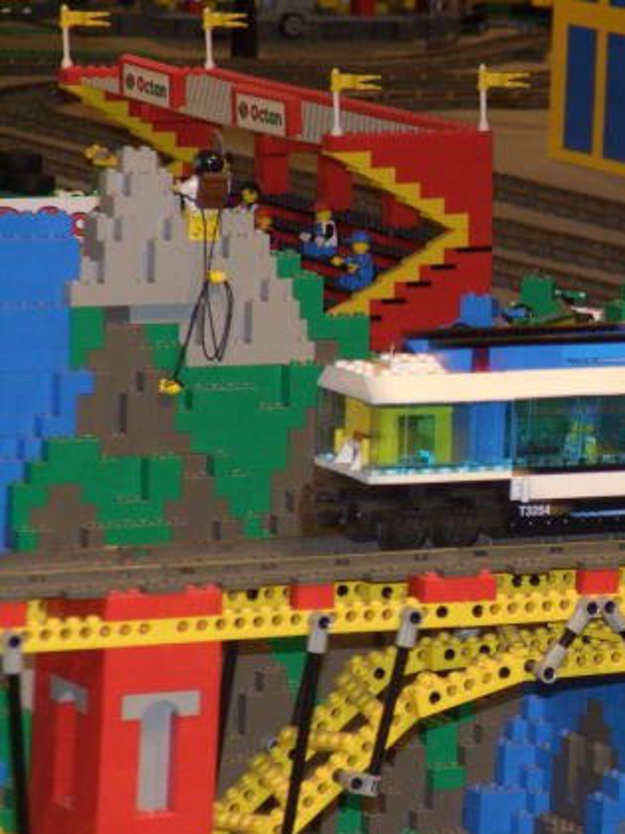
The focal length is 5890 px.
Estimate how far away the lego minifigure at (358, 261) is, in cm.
349.8
